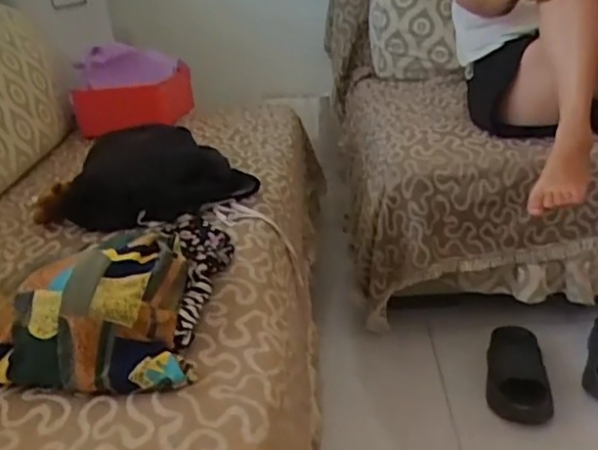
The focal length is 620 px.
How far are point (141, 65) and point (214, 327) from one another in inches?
31.07

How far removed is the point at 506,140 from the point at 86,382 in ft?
2.735

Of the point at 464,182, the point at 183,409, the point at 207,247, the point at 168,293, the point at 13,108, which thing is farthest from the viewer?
the point at 13,108

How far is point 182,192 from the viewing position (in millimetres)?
984

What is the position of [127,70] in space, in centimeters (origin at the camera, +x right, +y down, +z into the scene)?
(-36.7, -32.9, 133.4)

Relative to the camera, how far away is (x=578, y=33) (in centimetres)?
97.8

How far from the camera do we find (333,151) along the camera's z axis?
63.60 inches

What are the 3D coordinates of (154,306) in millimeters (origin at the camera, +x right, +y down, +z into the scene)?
(-158, 89, 682)

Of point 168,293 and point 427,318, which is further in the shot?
point 427,318

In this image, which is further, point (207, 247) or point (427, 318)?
point (427, 318)

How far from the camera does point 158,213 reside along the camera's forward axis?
970 mm

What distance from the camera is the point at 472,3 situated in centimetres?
120.2

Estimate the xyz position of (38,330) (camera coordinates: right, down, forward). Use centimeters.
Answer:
(-26.7, 10.8, 64.0)

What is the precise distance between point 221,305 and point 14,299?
235 mm

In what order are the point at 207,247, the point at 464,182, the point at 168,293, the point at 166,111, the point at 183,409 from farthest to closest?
the point at 166,111
the point at 464,182
the point at 207,247
the point at 168,293
the point at 183,409

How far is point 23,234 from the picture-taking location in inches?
38.96

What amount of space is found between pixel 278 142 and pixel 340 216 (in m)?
0.412

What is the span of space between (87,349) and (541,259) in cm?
87.2

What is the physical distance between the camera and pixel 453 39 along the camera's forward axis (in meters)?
1.329

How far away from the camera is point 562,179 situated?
36.04 inches

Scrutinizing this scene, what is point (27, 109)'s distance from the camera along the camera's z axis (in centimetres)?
126.0

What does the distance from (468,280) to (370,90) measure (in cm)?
50.1

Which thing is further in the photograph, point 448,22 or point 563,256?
point 448,22
